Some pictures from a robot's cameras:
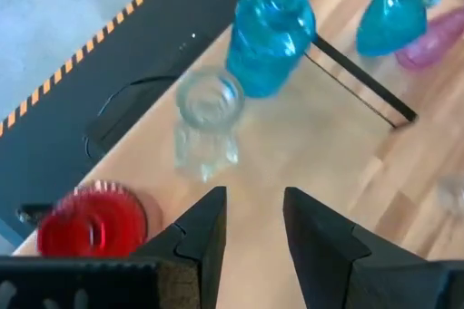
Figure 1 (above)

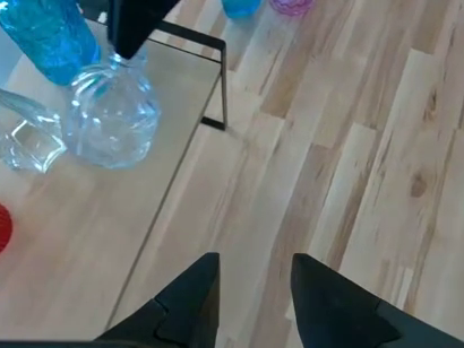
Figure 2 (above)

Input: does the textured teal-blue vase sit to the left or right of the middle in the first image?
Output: Right.
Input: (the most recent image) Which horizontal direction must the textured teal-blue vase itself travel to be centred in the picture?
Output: Right.
